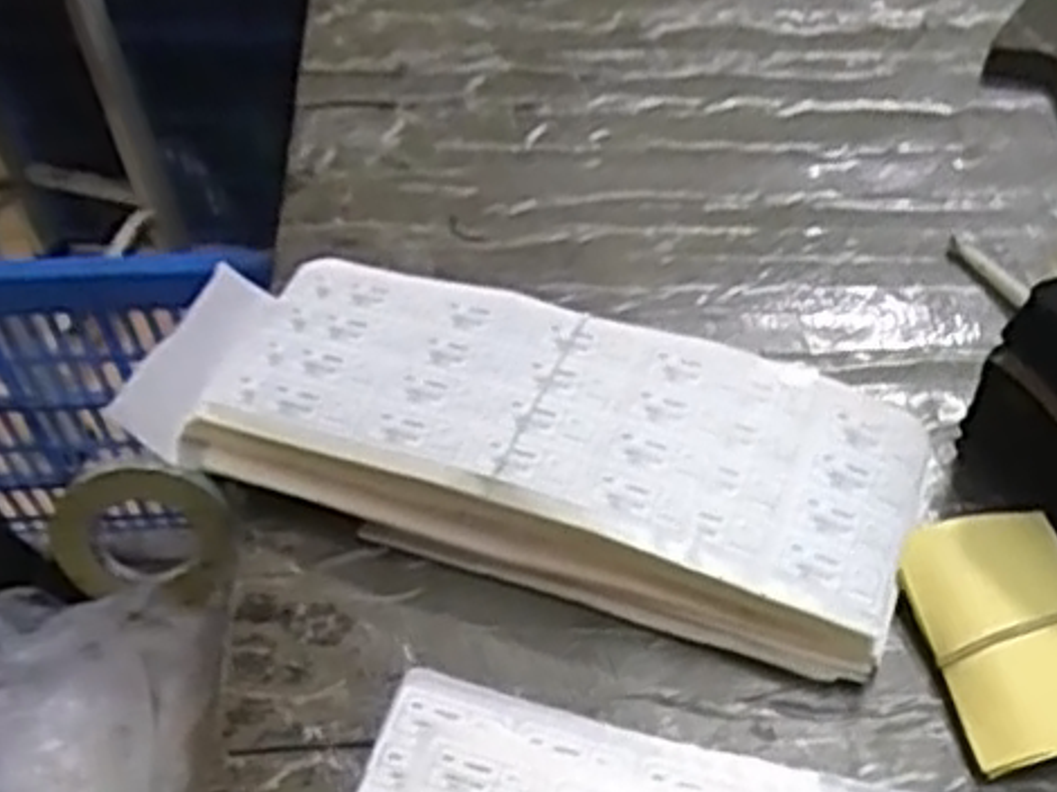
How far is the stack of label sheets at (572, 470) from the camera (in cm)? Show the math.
Edges: (147, 356), (899, 589)
True span ≈ 30.0 cm
Span in pixels = sqrt((899 - 147)^2 + (589 - 356)^2) = 787 px
Focal length ≈ 1300 px
Depth = focal length * true span / span in pixels = 1300 * 30.0 / 787 = 49.6 cm
